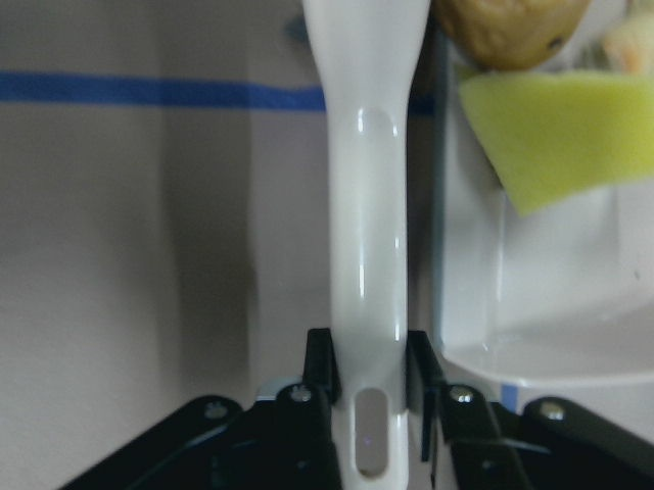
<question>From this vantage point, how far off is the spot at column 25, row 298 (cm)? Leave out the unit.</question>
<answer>16.6</answer>
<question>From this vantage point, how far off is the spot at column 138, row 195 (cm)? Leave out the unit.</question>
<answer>17.4</answer>
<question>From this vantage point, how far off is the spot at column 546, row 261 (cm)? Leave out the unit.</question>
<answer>23.8</answer>
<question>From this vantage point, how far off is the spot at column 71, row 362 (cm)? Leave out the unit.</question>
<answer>17.3</answer>
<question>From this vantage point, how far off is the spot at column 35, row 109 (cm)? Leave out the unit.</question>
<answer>16.1</answer>
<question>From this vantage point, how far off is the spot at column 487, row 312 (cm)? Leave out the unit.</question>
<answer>23.1</answer>
